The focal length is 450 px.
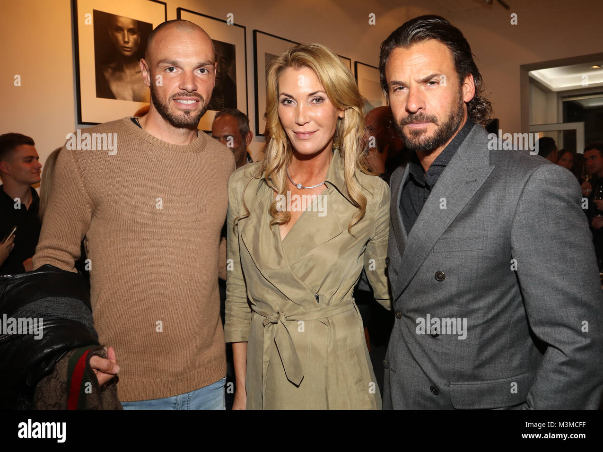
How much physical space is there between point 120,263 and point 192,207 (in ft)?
1.17

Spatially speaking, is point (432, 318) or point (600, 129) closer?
point (432, 318)

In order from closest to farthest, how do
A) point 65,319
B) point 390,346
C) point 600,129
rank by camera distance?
point 65,319, point 390,346, point 600,129

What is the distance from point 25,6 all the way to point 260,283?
277 cm

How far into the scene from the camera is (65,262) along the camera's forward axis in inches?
68.0

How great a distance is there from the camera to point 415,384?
5.35 feet

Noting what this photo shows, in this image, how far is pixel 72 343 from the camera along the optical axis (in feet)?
4.76

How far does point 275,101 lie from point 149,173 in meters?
0.67

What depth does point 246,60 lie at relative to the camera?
4.84 m

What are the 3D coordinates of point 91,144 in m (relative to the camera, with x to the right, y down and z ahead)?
(-0.85, -0.33, 1.82)

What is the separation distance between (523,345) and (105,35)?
3.59 metres

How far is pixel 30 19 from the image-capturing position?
124 inches

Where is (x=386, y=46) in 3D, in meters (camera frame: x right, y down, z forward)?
(0.34, -0.72, 1.81)

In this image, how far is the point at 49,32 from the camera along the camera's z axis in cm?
325

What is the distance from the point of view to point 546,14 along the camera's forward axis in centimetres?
769

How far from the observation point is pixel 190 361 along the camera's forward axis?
6.02 ft

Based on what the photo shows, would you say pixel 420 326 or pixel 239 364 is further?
pixel 239 364

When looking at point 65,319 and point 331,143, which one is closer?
point 65,319

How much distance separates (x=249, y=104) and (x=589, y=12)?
6194 mm

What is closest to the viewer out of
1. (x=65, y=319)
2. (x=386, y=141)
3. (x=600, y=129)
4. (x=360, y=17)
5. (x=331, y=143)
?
(x=65, y=319)

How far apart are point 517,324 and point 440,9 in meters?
8.18

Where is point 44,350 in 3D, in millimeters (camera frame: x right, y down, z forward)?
(-806, 390, 1411)

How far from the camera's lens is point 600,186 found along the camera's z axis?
4.19 meters
